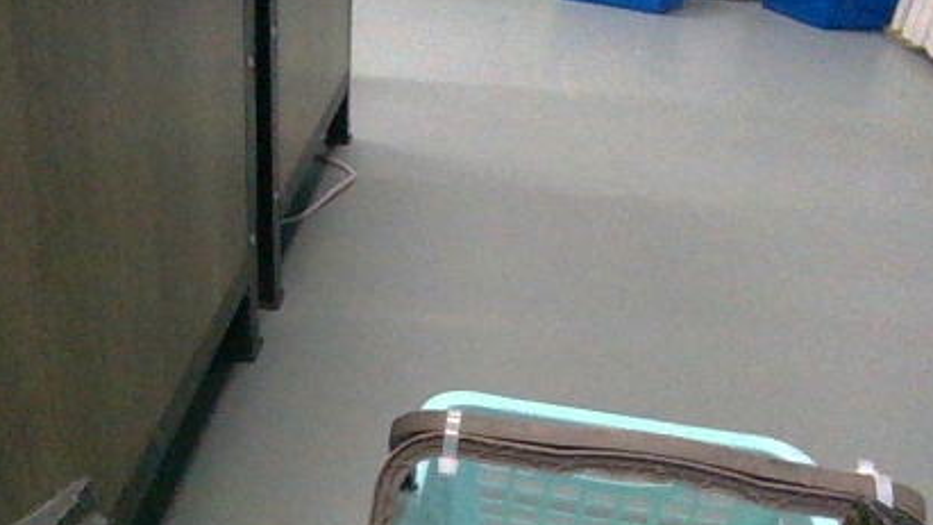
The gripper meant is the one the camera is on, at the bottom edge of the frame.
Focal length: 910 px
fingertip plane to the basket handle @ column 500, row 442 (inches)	12.0
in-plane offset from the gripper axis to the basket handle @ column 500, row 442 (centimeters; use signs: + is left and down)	[-4.8, 21.8]
